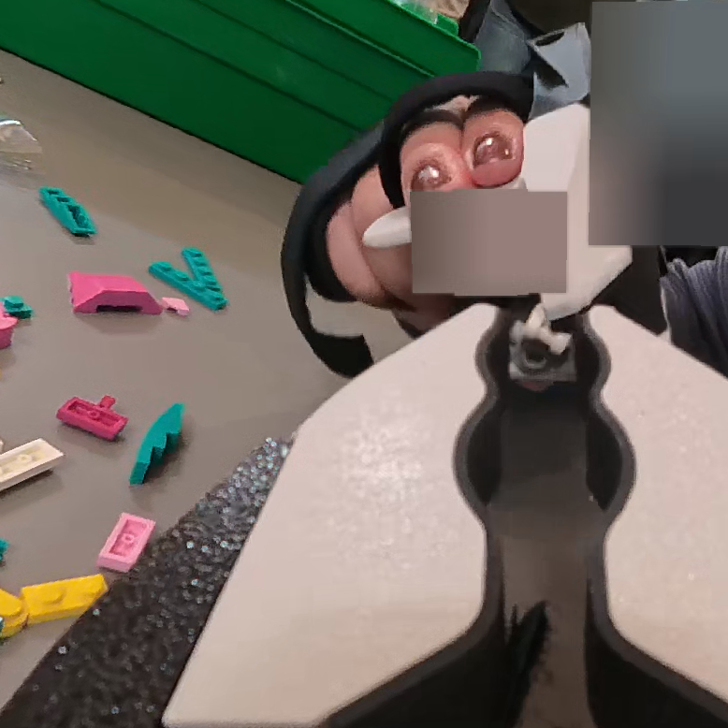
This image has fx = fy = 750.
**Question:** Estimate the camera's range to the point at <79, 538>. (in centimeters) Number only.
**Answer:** 20.7

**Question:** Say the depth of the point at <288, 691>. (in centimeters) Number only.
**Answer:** 6.9

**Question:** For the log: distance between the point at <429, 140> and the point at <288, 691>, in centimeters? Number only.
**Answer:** 15.1

